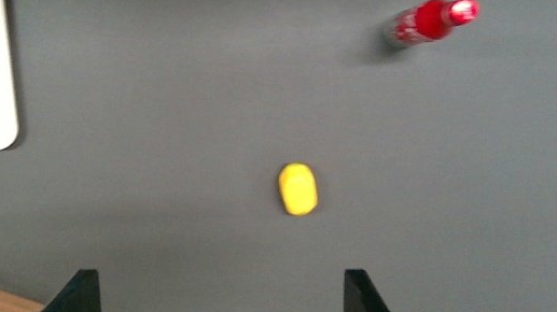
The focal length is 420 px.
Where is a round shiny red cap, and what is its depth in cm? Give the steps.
Position in the image: (464, 10)
Edge pixels: (448, 16), (478, 6)
Size in pixels = sqrt((478 - 448)**2 + (16 - 6)**2) = 32 px
Actual size ~ 3.3 cm
Depth = focal length * actual size / size in pixels = 420 * 3.3 / 32 = 43.3 cm
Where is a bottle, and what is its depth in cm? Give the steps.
Position in the image: (428, 22)
Edge pixels: (424, 3), (439, 39)
Size in pixels = sqrt((439 - 424)**2 + (39 - 3)**2) = 39 px
Actual size ~ 4.8 cm
Depth = focal length * actual size / size in pixels = 420 * 4.8 / 39 = 51.7 cm
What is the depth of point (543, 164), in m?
0.65
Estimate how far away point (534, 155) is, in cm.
64.3
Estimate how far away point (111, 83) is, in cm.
62.7
